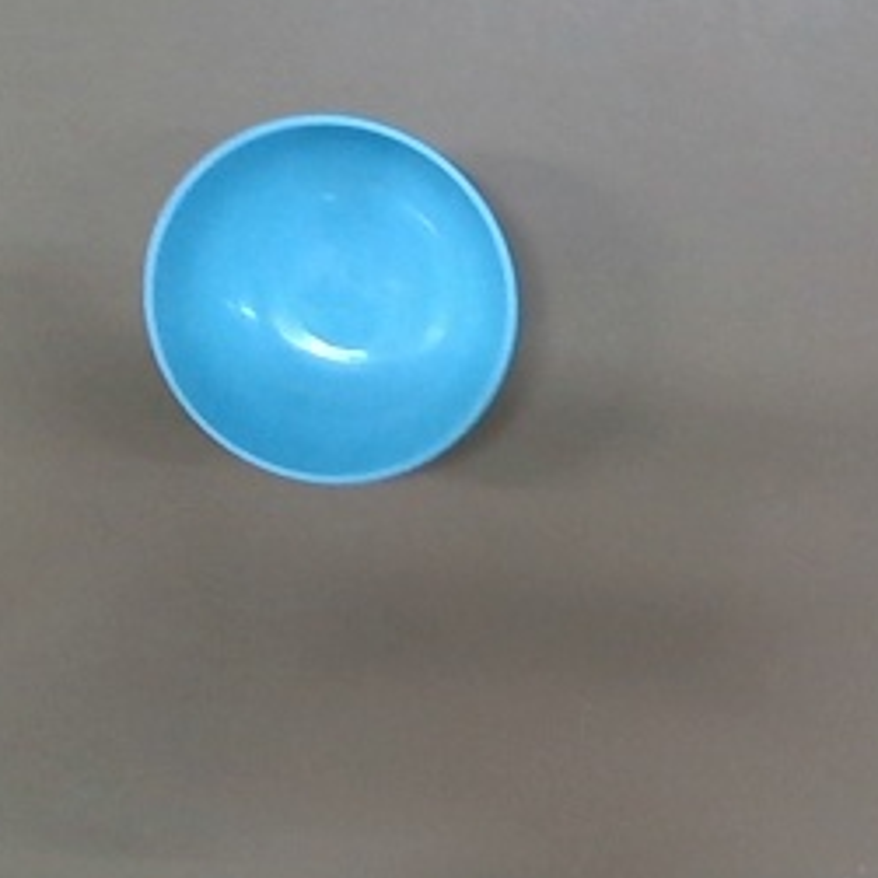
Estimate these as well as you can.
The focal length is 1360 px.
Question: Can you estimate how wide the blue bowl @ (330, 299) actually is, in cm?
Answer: 13.4

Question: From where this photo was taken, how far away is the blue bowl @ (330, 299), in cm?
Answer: 53.2

